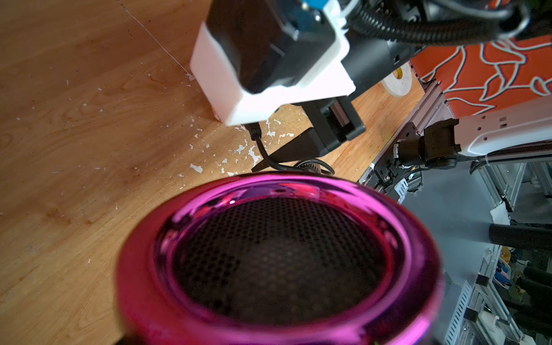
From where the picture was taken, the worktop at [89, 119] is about 26 cm away.
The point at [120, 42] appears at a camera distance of 28 cm.
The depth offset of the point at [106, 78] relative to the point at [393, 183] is -21 cm.
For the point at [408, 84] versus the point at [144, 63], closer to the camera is the point at [144, 63].
